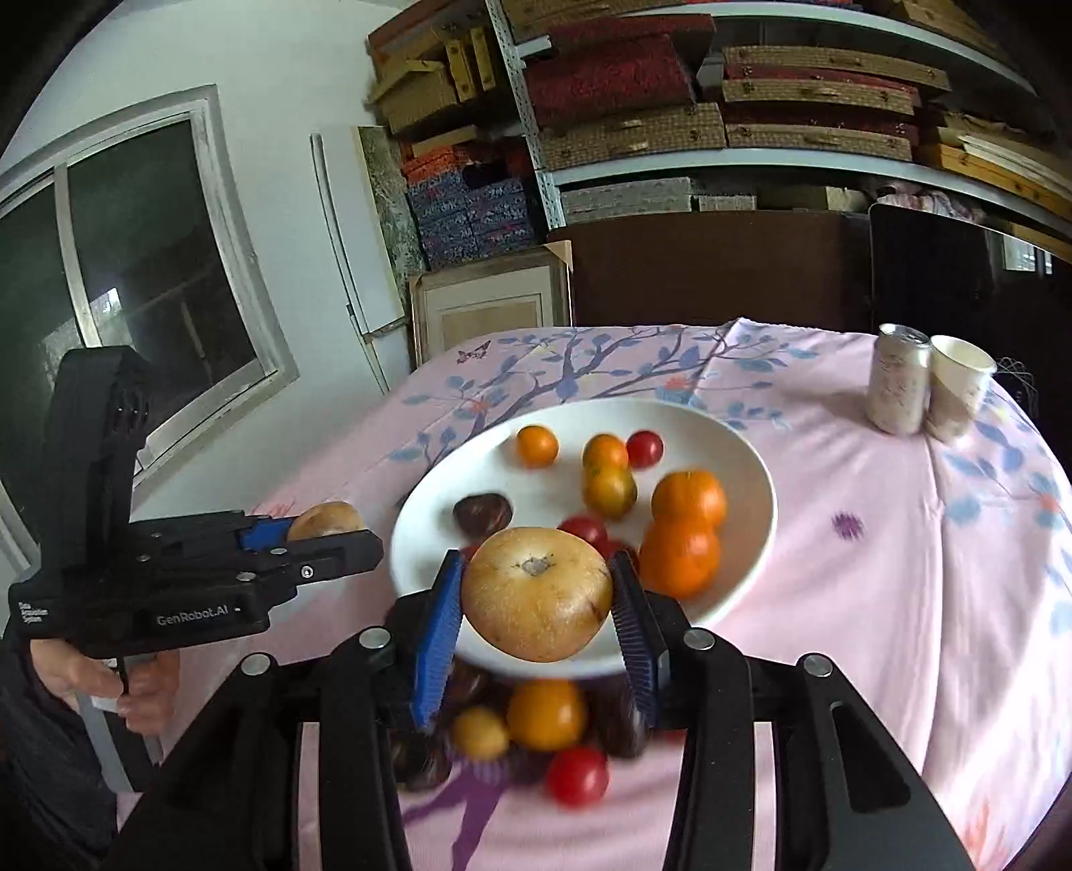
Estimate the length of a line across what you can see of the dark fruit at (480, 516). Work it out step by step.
Actual size ≈ 4.1 cm
Opposite edges: (458, 528), (509, 503)
Apparent size = √((509 - 458)² + (528 - 503)²) = 57 px
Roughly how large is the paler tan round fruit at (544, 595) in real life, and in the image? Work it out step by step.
Actual size ≈ 4.1 cm
Opposite edges: (461, 589), (611, 600)
Apparent size = √((611 - 461)² + (600 - 589)²) = 150 px
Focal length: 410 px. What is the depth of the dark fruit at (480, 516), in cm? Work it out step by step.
Depth = focal length · actual size / apparent size = 410 · 4.1 / 57 = 29.5 cm
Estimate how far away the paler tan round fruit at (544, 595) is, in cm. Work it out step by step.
Depth = focal length · actual size / apparent size = 410 · 4.1 / 150 = 11.2 cm
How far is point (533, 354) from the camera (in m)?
0.576
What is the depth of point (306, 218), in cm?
105.4
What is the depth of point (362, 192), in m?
1.181
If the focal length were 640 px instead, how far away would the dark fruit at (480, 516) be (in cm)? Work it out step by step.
Depth = focal length · actual size / apparent size = 640 · 4.1 / 57 = 46.0 cm
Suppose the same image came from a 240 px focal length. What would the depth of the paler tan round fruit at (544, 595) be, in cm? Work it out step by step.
Depth = focal length · actual size / apparent size = 240 · 4.1 / 150 = 6.6 cm
